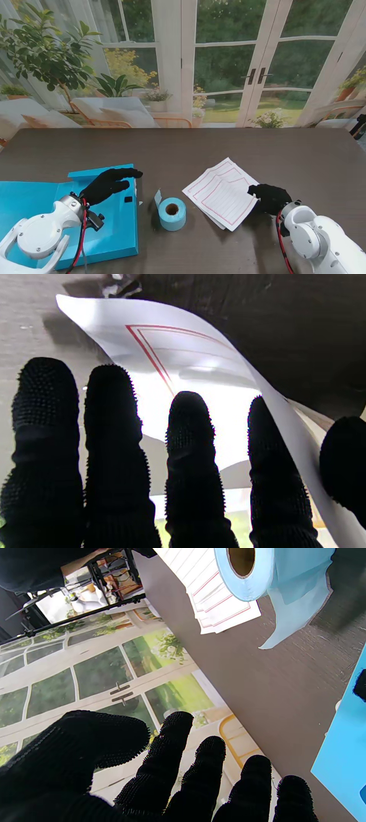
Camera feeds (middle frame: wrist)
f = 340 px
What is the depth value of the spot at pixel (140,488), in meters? Somewhere near 0.093m.
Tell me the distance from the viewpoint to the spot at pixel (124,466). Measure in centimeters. The spot at pixel (124,466) sits about 9.3cm away.
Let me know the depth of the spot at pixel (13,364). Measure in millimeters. Estimated at 129mm.
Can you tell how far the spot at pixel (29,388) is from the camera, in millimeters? Somewhere near 87mm.
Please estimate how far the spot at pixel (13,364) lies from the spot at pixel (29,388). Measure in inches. roughly 2.0in
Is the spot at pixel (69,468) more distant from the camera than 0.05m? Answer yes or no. Yes.
